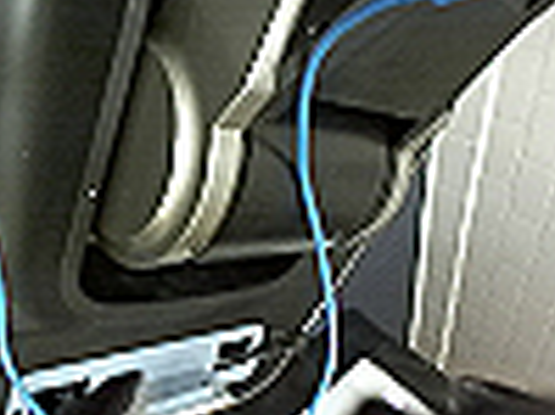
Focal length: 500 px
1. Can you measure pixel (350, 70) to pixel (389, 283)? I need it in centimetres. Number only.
129.1
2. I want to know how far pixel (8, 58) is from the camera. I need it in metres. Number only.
0.220
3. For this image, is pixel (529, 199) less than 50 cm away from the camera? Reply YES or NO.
NO
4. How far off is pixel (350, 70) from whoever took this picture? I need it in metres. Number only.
0.216
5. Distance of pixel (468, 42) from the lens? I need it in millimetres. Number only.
244
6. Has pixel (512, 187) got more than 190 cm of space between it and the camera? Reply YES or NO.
NO
